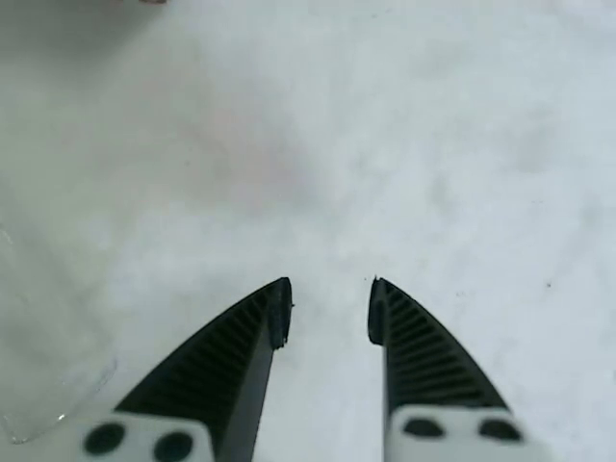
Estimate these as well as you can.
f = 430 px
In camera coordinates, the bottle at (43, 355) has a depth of 17.9 cm.
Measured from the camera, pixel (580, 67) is 14.0 cm away.
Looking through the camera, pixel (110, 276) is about 16.7 cm away.
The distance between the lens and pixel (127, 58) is 14.3 cm.
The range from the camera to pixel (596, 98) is 14.3 cm.
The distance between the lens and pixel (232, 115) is 14.7 cm.
